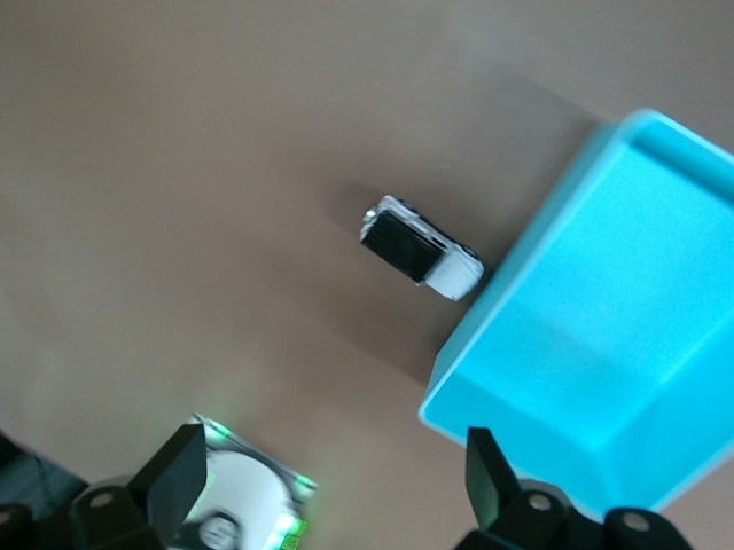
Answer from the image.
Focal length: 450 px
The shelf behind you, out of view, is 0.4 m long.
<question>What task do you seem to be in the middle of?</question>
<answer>I seem to be about to pick up a small toy vehicle, perhaps to put it in the container beside it.</answer>
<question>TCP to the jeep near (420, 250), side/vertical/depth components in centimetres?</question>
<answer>5.9 cm right, 5.5 cm up and 25.3 cm forward.</answer>
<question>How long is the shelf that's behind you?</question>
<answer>0.4 m</answer>
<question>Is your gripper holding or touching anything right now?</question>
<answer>No, my gripper is open and isn't holding or touching anything.</answer>
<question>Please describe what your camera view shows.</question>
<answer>A small white and black toy jeep sits on a plain brownish surface next to an empty bright blue plastic bin, with dark gripper parts and a white device with green lights along the bottom edge.</answer>
